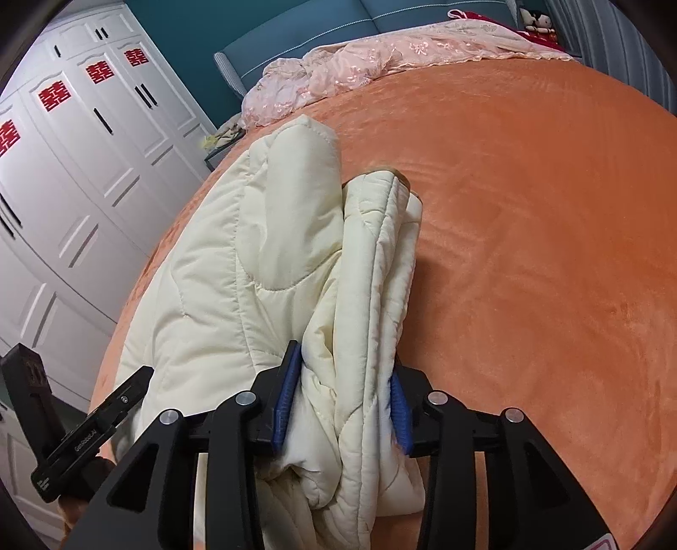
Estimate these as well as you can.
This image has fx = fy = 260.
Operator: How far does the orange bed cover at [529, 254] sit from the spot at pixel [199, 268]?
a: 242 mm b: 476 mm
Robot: a
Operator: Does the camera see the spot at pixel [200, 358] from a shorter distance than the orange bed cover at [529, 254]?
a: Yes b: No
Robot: a
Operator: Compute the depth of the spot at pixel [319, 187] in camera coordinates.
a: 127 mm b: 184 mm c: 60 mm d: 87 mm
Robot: a
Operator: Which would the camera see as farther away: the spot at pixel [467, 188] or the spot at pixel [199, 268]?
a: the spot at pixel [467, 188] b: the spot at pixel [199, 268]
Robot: a
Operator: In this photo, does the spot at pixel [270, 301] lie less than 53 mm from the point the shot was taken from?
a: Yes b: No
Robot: b
